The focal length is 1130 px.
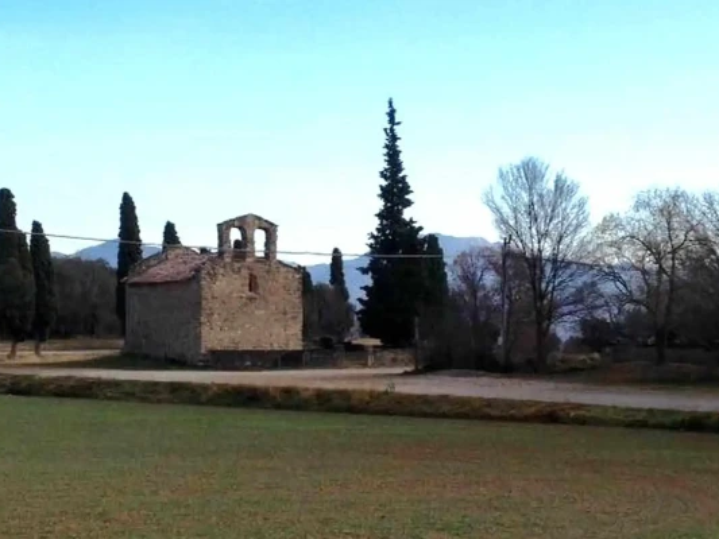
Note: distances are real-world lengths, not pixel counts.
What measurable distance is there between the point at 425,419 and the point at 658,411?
19.1ft

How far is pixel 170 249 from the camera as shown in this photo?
222 feet

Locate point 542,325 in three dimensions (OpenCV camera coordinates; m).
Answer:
(8.47, 2.58, 51.94)

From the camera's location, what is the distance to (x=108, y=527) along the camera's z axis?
11.6 metres

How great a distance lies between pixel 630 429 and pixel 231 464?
430 inches

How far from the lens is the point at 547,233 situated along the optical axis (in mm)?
52755

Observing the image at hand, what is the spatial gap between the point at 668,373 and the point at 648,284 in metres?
15.8

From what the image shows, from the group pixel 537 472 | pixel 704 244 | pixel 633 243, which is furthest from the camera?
pixel 633 243

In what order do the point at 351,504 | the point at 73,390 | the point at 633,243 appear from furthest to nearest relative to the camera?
the point at 633,243, the point at 73,390, the point at 351,504

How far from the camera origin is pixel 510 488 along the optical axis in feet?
50.7

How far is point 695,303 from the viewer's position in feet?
151

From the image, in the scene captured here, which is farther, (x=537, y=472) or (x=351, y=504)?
(x=537, y=472)

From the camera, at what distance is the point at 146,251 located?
77.7m

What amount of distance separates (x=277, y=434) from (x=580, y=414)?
7.64 meters

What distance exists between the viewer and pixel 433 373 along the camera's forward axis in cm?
4691

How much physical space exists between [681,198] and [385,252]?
17.2 m

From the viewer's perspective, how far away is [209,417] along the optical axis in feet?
96.5

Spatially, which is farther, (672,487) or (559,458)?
(559,458)

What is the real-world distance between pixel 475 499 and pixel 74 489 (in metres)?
5.25

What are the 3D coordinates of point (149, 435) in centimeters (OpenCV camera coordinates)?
(-447, 354, 2392)

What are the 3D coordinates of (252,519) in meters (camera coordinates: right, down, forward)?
(-1.16, 2.72, 12.25)

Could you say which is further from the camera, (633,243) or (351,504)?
(633,243)

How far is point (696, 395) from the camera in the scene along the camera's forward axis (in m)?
32.9
